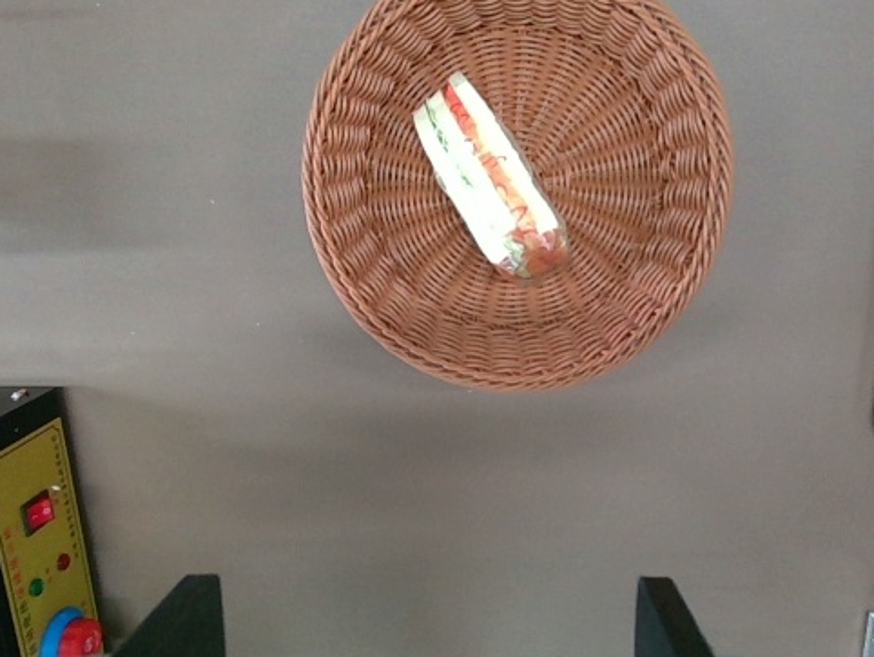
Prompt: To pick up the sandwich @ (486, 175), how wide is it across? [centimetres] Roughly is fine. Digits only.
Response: 5

